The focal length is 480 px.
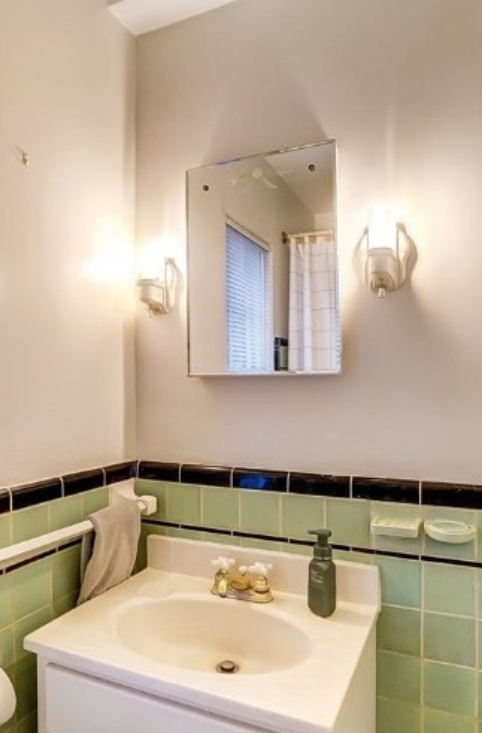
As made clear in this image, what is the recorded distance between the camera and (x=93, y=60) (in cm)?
144

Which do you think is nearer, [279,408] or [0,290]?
[0,290]

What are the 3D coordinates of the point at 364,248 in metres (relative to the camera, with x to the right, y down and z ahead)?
(0.33, -0.31, 1.29)

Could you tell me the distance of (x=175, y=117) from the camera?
1.57m

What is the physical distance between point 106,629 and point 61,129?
4.31ft

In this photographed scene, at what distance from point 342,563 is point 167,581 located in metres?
0.52

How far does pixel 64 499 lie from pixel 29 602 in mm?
259

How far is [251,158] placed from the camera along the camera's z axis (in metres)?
1.44

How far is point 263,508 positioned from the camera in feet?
4.55

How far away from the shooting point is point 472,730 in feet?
3.86

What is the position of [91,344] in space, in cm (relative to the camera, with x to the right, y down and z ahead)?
(-45, -7, 141)

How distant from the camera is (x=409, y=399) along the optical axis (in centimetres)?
127

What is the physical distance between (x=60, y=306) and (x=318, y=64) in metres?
1.00

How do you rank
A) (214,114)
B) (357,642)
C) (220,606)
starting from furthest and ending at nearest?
1. (214,114)
2. (220,606)
3. (357,642)

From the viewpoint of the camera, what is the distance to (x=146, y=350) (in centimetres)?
157

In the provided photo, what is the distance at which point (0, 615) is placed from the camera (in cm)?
109

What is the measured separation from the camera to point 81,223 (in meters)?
1.38

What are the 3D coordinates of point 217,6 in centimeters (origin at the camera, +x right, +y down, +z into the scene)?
(-8, -111, 151)

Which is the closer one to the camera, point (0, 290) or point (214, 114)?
point (0, 290)

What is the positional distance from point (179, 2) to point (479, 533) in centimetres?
174

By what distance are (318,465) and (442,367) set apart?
42 cm

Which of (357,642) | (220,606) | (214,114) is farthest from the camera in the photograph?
(214,114)

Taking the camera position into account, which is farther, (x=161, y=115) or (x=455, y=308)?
(x=161, y=115)
